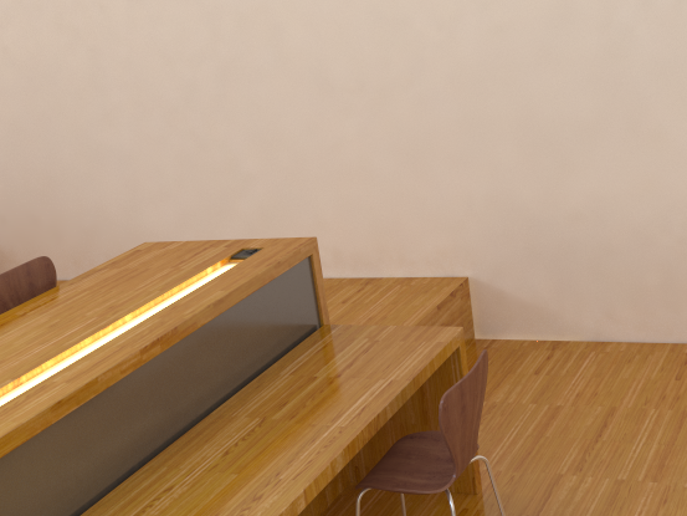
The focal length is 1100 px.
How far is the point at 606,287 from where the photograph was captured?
503 cm

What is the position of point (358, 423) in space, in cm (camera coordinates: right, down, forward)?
(4, 46, 307)

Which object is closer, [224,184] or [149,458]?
[149,458]

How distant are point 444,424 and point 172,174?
323 cm

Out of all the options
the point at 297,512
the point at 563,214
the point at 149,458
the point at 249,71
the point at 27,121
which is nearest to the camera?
the point at 297,512

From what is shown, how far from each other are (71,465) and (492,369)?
259 centimetres

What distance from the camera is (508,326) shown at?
5.29 meters

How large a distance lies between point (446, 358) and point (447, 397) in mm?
623

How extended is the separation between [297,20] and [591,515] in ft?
9.05

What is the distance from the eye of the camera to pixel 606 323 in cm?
508

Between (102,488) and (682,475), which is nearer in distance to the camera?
(102,488)

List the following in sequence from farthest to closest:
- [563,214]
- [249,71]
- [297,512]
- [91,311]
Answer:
[249,71] → [563,214] → [91,311] → [297,512]

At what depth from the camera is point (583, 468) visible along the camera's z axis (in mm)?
3946

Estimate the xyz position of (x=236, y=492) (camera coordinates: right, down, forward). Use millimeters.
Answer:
(-269, 594, 2752)

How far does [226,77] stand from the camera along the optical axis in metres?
5.53

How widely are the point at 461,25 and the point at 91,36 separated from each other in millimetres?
2037

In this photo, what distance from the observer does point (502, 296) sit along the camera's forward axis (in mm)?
5254

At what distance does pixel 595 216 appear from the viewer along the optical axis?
4.96 m

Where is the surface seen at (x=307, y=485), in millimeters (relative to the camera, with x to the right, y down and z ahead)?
(-90, 570, 2745)

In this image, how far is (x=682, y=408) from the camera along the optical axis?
431 cm

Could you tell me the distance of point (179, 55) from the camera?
561cm

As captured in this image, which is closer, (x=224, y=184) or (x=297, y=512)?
(x=297, y=512)

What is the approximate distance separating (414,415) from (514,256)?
1.52 metres
